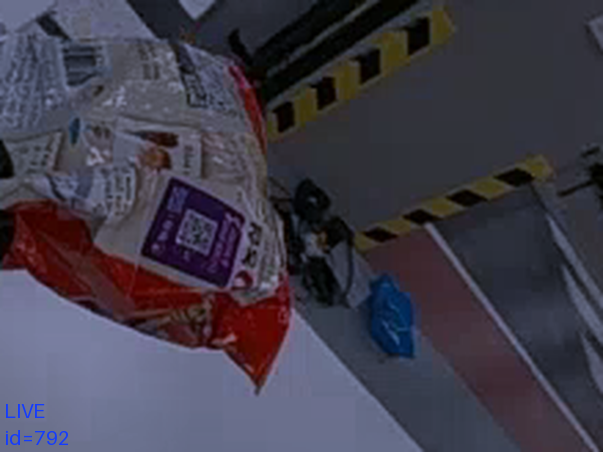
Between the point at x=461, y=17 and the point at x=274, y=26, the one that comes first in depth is the point at x=461, y=17.
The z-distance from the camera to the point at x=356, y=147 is 2.33 m.
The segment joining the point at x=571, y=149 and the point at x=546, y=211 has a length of 5.17 m.
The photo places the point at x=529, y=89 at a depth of 2.10 m.
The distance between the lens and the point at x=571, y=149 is 2.20 m.
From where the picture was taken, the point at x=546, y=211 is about 7.07 m away.
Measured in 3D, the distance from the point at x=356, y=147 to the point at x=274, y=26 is 1.01 m.
